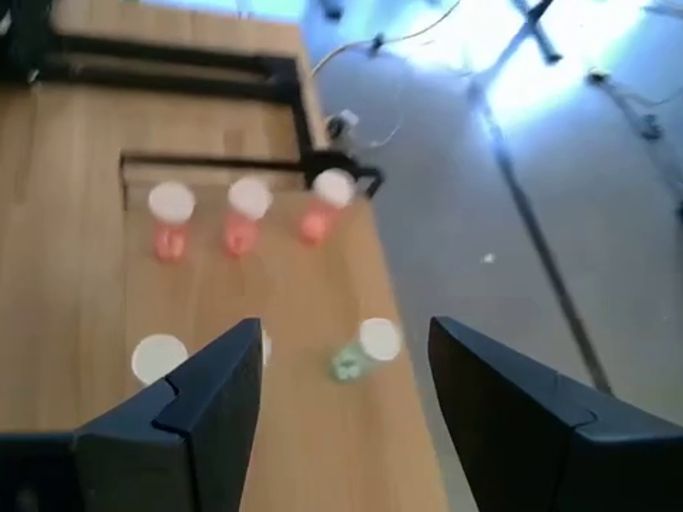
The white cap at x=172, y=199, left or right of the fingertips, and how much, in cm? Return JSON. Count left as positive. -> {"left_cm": 9.3}
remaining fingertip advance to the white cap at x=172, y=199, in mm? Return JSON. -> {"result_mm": 175}
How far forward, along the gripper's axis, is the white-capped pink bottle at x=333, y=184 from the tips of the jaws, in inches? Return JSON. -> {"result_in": 8.7}
